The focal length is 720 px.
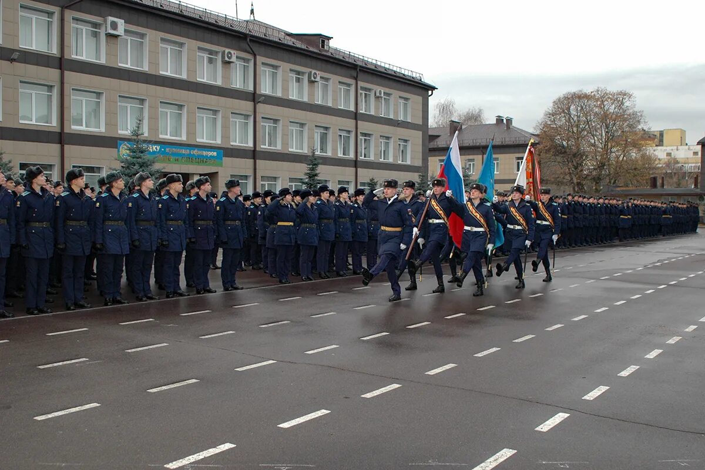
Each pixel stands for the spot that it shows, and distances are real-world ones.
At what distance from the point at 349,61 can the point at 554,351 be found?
1419 inches

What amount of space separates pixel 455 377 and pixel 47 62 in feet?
81.8

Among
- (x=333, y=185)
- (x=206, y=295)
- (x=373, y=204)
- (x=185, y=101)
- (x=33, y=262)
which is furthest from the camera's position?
(x=333, y=185)

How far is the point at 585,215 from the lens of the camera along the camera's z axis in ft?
99.5

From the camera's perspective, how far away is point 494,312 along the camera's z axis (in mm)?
11406

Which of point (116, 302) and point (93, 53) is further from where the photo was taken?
point (93, 53)

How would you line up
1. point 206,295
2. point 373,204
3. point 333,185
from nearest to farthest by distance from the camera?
1. point 206,295
2. point 373,204
3. point 333,185

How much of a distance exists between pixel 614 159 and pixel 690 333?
59.2m

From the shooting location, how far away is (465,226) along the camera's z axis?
47.3 feet

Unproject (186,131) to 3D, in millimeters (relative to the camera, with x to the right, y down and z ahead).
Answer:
(-7623, -4736, 32844)

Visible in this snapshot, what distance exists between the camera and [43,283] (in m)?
10.9

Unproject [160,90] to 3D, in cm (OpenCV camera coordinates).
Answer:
(-850, -637, 3158)

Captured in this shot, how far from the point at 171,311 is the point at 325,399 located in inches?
221

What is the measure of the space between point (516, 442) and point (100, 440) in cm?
300

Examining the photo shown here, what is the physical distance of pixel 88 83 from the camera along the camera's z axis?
93.9 ft

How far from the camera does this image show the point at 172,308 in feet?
37.6

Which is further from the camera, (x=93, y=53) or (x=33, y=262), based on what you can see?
(x=93, y=53)

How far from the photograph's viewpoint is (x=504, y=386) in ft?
22.1

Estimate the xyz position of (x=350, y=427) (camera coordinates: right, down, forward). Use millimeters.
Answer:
(-16, 1476, 5469)

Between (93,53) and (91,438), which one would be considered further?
(93,53)

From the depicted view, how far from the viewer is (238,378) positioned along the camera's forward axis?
6945 mm

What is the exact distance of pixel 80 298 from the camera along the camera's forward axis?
37.7 ft

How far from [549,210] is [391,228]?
19.4 feet
